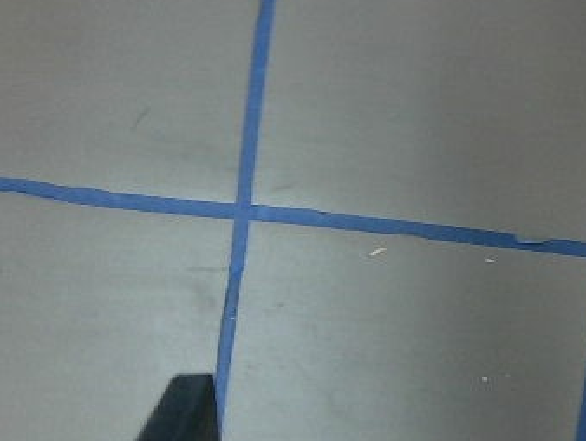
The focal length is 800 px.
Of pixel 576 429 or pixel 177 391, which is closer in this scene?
pixel 177 391

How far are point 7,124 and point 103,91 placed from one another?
6.3cm

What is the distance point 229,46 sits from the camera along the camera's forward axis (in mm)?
516

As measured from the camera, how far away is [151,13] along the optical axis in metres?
0.519

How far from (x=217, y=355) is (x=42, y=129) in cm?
18.1

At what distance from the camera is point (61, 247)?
0.532m

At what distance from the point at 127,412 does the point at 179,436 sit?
0.428 meters

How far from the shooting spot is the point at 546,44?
499mm

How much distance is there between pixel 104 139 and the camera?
20.72 inches

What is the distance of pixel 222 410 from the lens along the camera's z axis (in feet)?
1.732

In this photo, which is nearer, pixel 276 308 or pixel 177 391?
pixel 177 391

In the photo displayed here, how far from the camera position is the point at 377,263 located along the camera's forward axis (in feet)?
1.696

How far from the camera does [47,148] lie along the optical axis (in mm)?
529

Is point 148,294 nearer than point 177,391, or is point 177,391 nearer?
point 177,391

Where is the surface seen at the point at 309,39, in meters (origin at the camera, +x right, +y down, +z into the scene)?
(0.011, -0.116, 0.512)

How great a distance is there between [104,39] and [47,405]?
23.5 centimetres

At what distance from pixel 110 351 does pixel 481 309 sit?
239 millimetres

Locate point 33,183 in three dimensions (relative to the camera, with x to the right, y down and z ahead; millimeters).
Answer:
(-162, -24, 531)

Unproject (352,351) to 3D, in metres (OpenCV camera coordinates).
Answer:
(0.039, 0.085, 0.521)

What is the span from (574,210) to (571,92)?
3.02 inches

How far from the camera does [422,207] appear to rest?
51.2 centimetres
